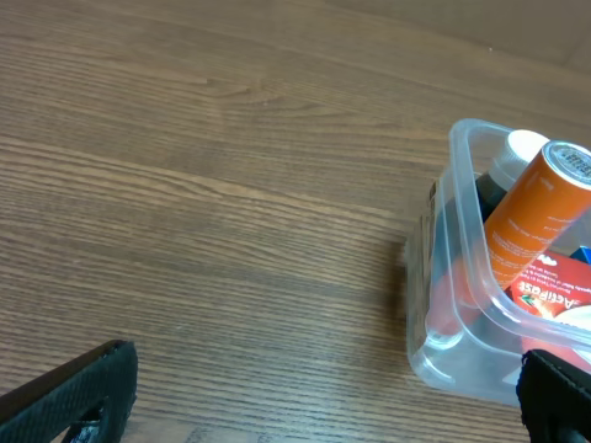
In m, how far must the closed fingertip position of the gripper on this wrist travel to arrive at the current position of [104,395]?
0.047

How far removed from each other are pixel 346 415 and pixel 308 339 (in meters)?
0.045

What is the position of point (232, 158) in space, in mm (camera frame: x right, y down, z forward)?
(-48, -48, 310)

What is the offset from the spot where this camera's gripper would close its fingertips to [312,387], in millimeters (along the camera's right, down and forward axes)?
(3, 54, 116)

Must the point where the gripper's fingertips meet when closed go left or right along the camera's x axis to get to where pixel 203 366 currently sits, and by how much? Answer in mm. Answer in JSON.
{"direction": "left", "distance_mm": 53}

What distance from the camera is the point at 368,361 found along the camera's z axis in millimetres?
226

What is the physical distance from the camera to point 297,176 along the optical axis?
311mm

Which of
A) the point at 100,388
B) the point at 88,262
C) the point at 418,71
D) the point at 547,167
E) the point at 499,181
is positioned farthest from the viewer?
the point at 418,71

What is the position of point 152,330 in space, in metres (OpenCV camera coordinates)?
(-0.075, 0.058, 0.217)

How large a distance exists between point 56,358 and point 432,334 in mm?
183

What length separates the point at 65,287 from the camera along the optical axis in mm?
223

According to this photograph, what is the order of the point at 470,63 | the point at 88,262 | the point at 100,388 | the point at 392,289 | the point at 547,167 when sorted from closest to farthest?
the point at 100,388, the point at 547,167, the point at 88,262, the point at 392,289, the point at 470,63

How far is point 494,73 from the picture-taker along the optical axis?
0.500 m

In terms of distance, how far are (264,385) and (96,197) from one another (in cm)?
16.0

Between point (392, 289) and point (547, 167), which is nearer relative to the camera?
point (547, 167)

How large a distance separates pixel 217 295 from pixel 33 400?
0.168 m

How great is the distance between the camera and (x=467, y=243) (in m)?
0.167

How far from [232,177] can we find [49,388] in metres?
0.233

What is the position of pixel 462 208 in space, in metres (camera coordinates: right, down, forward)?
(0.077, -0.006, 0.179)

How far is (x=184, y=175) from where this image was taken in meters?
0.290

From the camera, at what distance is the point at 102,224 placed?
0.252 m

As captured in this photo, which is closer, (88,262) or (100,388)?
(100,388)

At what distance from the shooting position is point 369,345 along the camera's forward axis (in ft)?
0.762

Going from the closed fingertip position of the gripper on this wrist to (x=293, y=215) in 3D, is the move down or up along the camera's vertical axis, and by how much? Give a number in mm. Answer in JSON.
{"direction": "up", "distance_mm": 38}

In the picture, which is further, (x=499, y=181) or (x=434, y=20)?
(x=434, y=20)

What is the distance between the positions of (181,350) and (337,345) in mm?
85

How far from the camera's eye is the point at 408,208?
31.1cm
